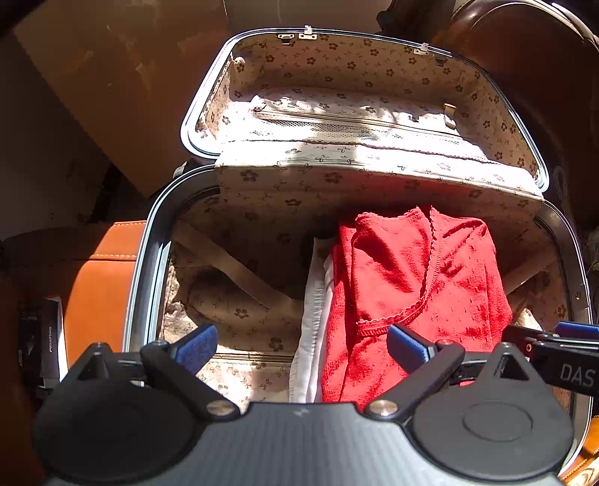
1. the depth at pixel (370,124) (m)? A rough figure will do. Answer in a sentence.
Looking through the camera, pixel (370,124) is about 0.39 metres away.
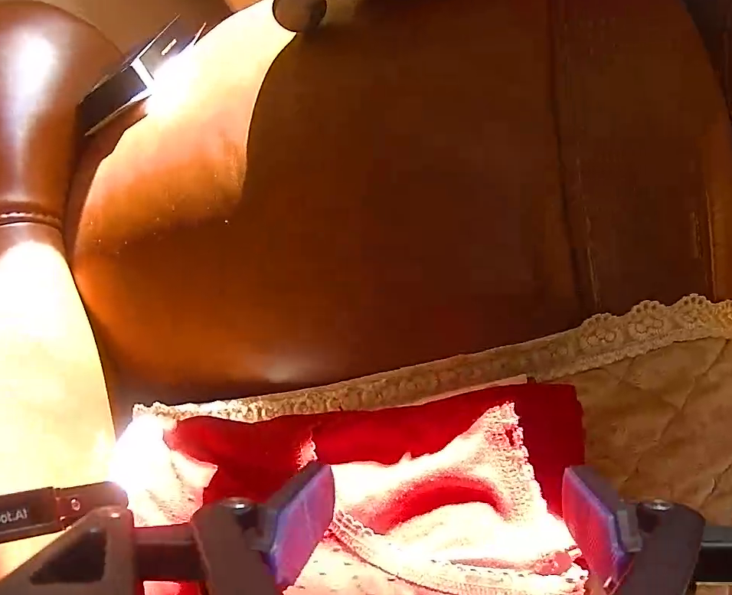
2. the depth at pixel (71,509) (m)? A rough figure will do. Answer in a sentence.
Looking through the camera, pixel (71,509) is about 0.21 metres away.
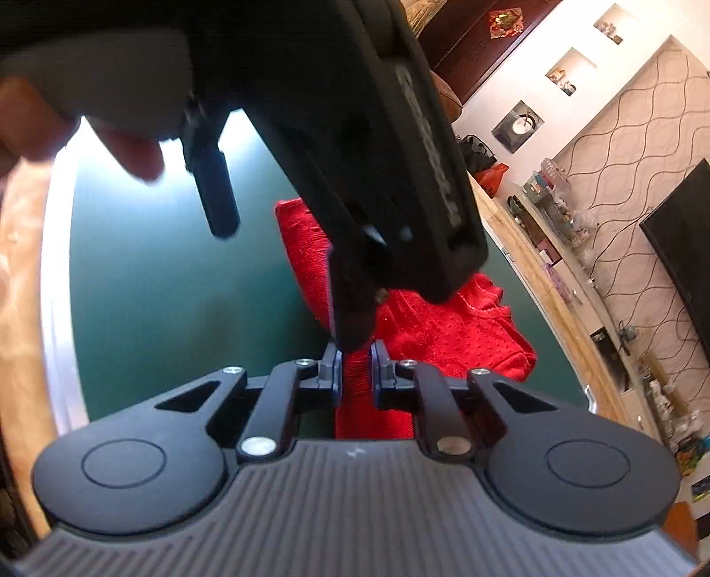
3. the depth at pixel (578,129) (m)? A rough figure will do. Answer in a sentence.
Looking through the camera, pixel (578,129) is about 2.09 metres away.
